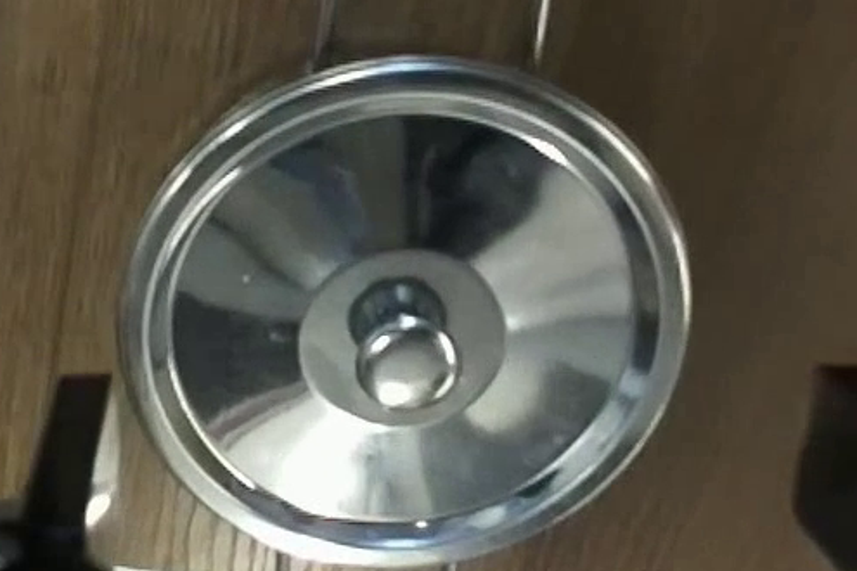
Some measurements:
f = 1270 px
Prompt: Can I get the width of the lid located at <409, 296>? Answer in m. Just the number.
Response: 0.094

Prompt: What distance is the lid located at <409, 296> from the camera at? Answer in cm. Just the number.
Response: 21.1

